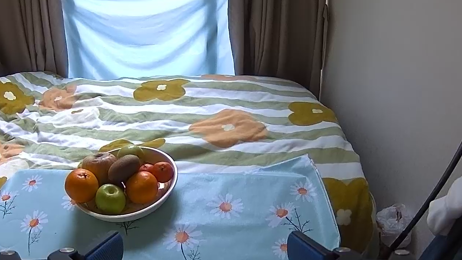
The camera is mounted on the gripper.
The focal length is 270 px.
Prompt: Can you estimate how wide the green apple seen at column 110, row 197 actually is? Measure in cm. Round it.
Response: ~5 cm

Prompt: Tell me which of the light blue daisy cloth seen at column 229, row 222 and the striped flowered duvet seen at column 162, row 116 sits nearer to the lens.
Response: The light blue daisy cloth

